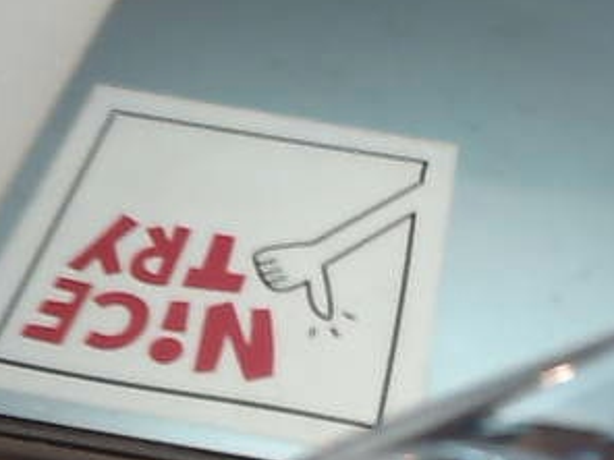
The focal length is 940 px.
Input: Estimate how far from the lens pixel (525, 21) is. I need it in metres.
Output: 0.270 m
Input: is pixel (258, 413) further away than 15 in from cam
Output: no
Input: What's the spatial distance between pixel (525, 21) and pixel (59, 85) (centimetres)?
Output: 13.2 cm
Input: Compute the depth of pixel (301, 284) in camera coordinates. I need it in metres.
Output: 0.196 m
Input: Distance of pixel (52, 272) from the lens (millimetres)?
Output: 194 mm
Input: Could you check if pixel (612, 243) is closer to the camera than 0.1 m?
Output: no
